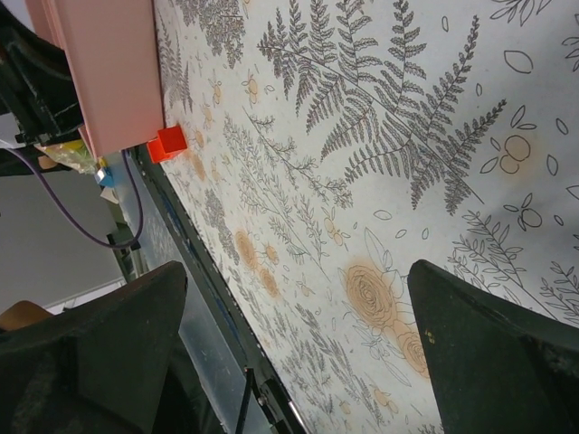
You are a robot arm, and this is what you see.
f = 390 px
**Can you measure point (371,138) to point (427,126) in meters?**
0.033m

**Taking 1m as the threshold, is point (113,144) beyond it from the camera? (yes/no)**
no

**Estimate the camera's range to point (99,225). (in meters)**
2.587m

